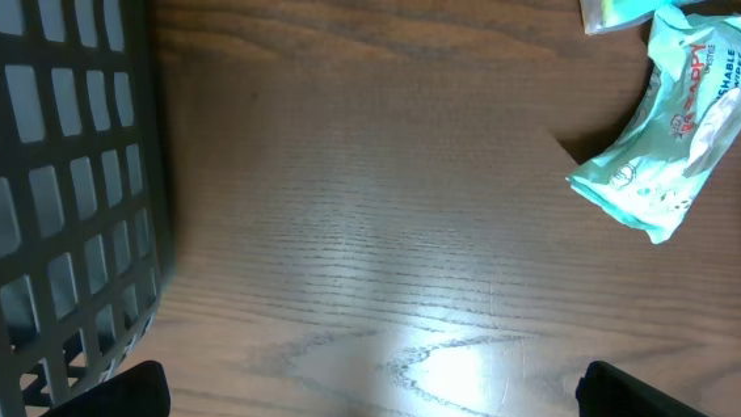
In the end effector's frame, the teal wipes packet at <716, 54>'s up/down displacement from the approach line is 2.4 in up.
The left/right gap between the gripper fingers and the teal wipes packet at <716, 54> measures 6.4 in right.
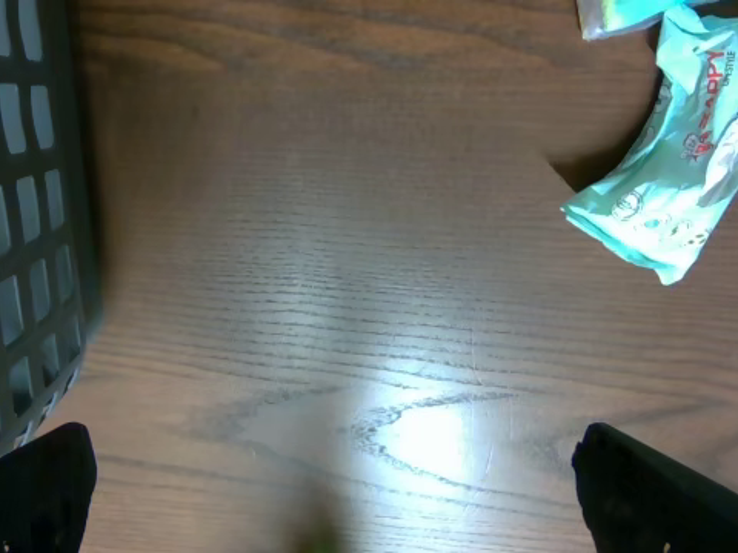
In the end effector's frame, the teal wipes packet at <737, 63>'s up/down displacement from the approach line is 2.4 in up.
The left/right gap between the gripper fingers and the teal wipes packet at <737, 63> measures 6.4 in right.
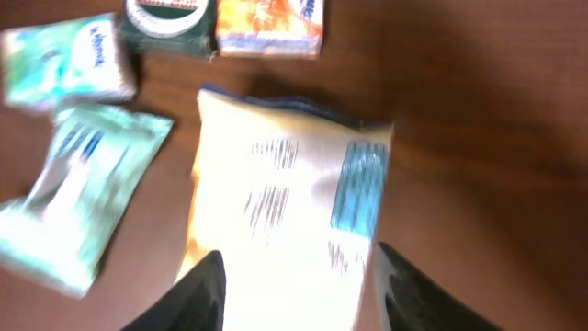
The left/right gap between the gripper fingers and the teal wipes packet at <58, 222> measures 5.5 in left.
